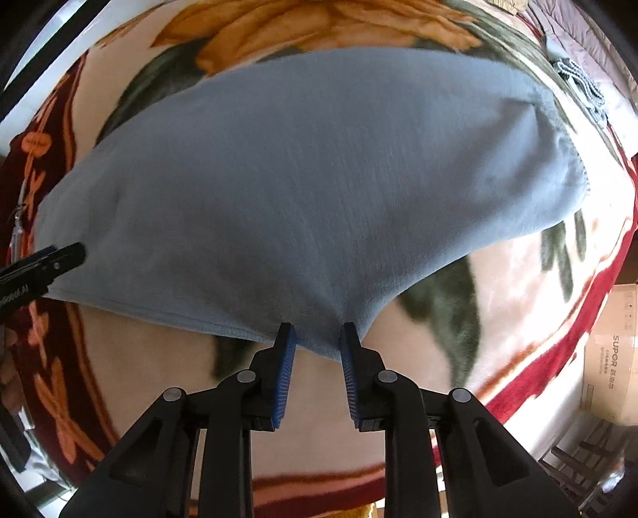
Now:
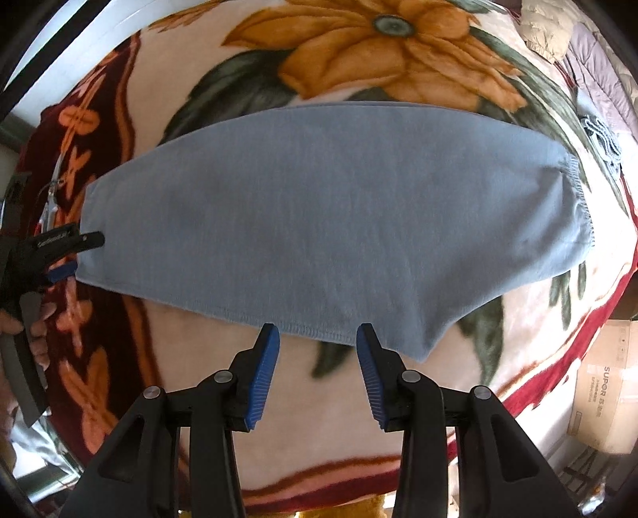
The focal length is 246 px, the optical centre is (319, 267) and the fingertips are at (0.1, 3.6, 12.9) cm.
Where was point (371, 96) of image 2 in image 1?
[281, 54]
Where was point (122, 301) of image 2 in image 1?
[66, 311]
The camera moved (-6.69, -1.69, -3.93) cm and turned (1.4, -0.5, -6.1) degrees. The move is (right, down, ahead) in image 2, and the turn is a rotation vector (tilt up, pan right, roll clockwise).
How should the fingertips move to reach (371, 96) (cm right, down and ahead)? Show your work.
In image 1: (281, 54)
Lens distortion: too large to triangulate
Estimated depth ≈ 20.5 cm
Right of the camera ≈ 5.4 cm
Down from the camera ≈ -17.8 cm
From the fingertips = (right, down, depth) − fingertips = (5.4, -17.8, 20.5) − (0.1, 3.6, 12.9) = (5.3, -21.4, 7.6) cm
Would closing now pinch that exact spot? no
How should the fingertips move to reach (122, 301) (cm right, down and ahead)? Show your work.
In image 1: (66, 311)
Lens distortion: too large to triangulate
Estimated depth ≈ 18.9 cm
Right of the camera ≈ -20.0 cm
Down from the camera ≈ 3.4 cm
From the fingertips = (right, down, depth) − fingertips = (-20.0, 3.4, 18.9) − (0.1, 3.6, 12.9) = (-20.1, -0.2, 6.0) cm
Would closing now pinch that exact spot? no
